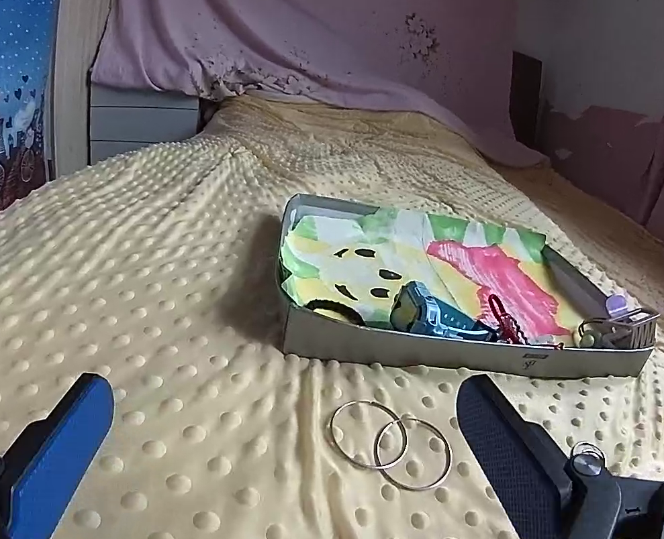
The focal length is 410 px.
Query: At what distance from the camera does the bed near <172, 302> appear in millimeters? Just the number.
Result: 271
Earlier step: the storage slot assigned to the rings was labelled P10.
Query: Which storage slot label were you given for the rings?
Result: Slot P10
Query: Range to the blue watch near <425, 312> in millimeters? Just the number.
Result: 263
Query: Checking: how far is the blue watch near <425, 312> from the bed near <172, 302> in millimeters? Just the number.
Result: 171
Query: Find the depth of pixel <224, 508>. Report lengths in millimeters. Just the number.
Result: 151
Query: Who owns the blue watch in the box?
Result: I can't tell from the photo who owns the watch.
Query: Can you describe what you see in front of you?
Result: I see a bed with a yellow dotted cover, on which two thin metal rings lie in front of a shallow box holding a blue watch, a colourful painted sheet and other small items, with my gripper's two fingers at the bottom edges.
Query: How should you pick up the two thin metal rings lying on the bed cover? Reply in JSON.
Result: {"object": "two thin metal rings", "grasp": "pinch the rim of one ring between the fingertips", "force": "gentle", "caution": "the rings overlap, so lift slowly and avoid pinching the soft cover"}
